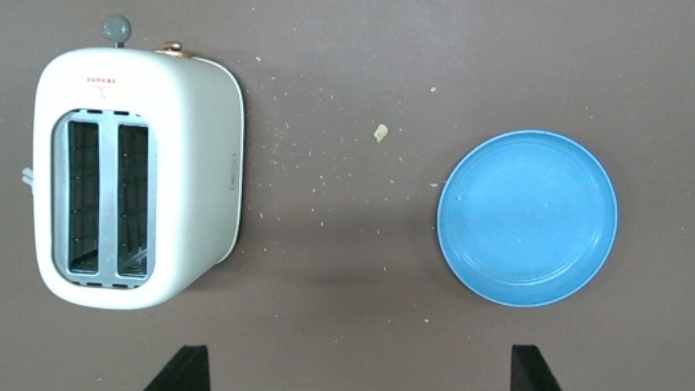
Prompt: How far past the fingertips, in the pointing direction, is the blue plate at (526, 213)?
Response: ~16.2 inches

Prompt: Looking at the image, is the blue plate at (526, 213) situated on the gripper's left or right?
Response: Right

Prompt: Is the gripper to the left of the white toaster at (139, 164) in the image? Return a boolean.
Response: False

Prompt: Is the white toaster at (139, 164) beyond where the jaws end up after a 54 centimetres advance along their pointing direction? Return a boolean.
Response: False

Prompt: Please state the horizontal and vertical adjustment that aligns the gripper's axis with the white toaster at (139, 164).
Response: 8.4 inches to the left; 1.4 inches up

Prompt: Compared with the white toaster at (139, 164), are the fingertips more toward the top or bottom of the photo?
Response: Bottom

